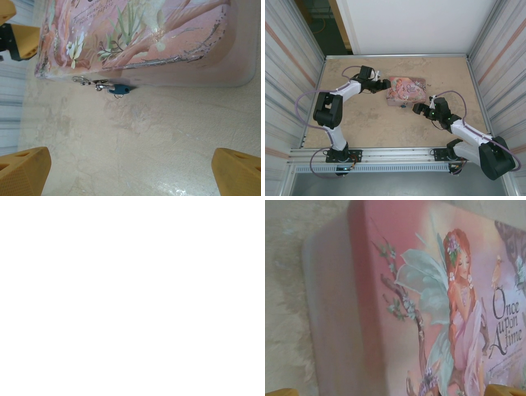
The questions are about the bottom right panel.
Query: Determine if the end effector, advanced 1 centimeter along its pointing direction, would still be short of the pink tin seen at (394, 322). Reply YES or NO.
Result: YES
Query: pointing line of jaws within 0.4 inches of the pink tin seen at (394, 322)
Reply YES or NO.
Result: NO
